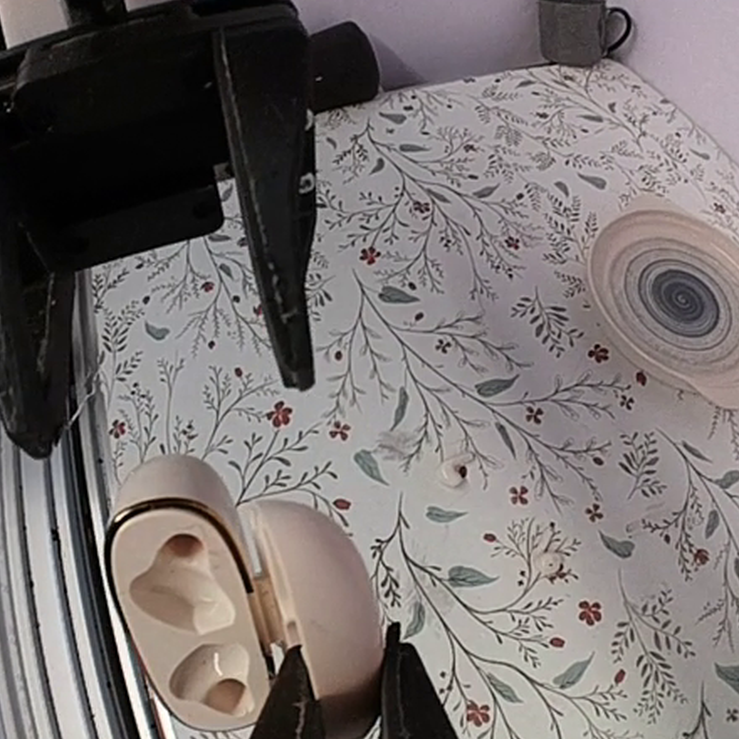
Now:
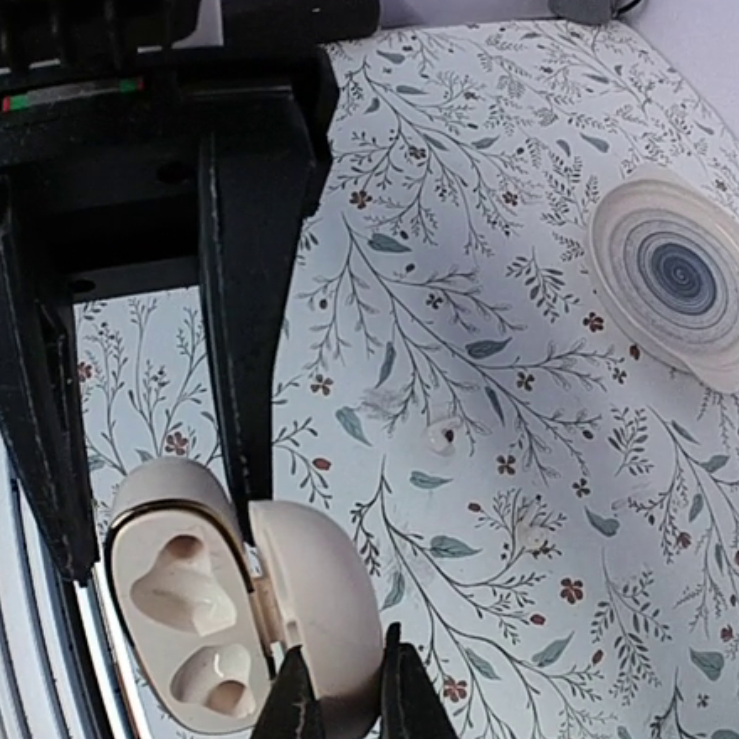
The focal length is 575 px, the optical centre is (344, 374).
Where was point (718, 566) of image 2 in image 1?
[738, 580]
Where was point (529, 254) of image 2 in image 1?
[533, 294]
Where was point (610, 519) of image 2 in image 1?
[625, 541]
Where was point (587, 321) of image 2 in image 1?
[592, 353]
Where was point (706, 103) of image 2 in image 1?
[700, 129]
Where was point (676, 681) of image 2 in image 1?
[702, 696]
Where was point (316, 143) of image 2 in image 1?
moved
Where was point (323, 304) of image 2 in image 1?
[338, 356]
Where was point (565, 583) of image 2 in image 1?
[583, 606]
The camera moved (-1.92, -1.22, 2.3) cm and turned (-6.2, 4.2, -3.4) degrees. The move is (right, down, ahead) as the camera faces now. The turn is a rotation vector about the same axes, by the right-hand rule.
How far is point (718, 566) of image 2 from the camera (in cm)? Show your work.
Same point in image 1: (738, 580)
Lens distortion: too large to triangulate
Estimated depth ≈ 32.8 cm
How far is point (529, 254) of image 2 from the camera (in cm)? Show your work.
Same point in image 1: (533, 294)
Lens distortion: too large to triangulate
Estimated depth ≈ 43.0 cm
